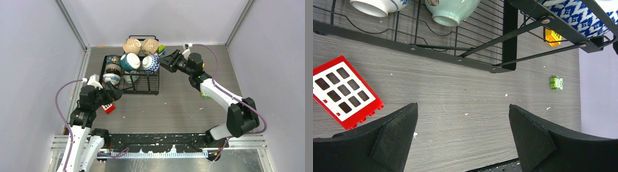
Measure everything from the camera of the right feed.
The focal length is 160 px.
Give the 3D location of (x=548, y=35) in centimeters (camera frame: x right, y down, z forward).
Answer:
(31.3, -19.7, 58.0)

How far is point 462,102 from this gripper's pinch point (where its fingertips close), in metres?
0.23

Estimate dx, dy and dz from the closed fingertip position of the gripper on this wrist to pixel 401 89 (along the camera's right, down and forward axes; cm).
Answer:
(-12.2, -1.2, 15.6)

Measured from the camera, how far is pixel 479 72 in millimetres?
414

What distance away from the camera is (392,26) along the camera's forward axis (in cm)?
30.0

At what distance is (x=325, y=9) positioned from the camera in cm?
23.7

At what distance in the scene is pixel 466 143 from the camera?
14.97 inches

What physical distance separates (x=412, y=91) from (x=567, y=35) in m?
0.28

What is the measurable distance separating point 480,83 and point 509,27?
179 mm

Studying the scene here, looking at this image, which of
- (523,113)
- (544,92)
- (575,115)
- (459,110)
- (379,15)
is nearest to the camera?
(523,113)

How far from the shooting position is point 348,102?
0.23m

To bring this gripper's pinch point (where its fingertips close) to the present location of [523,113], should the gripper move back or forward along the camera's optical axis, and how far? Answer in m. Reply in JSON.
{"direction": "back", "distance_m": 0.039}

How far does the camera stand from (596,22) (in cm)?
20.8

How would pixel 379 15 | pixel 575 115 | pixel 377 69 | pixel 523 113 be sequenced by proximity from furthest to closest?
pixel 575 115, pixel 377 69, pixel 379 15, pixel 523 113

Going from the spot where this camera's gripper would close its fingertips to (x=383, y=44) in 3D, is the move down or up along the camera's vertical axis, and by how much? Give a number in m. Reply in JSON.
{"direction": "up", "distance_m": 0.089}

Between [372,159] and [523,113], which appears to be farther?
[523,113]

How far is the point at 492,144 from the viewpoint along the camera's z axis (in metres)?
0.42

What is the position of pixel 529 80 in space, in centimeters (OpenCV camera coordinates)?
(21.8, -2.4, 52.8)

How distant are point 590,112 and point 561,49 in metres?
0.68

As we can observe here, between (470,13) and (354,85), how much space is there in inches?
9.49

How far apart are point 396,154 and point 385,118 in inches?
0.99

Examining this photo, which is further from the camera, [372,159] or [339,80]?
[339,80]

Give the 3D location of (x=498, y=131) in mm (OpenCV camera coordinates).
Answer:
(93, 125, 439)

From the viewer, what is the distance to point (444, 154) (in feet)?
1.14

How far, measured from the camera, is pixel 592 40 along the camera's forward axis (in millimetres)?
238

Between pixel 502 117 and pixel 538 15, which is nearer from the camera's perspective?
pixel 538 15

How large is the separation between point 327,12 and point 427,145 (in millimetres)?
293
